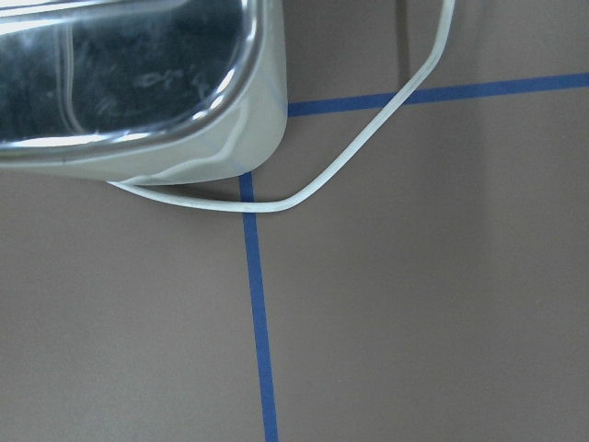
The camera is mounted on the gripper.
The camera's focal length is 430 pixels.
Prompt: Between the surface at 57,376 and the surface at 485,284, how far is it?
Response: roughly 33.2 centimeters

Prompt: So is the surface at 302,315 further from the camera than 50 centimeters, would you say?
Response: nope

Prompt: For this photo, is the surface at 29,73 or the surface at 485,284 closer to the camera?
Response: the surface at 29,73

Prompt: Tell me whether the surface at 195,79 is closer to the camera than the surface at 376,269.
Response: yep

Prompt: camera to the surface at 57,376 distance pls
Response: roughly 32.9 centimeters

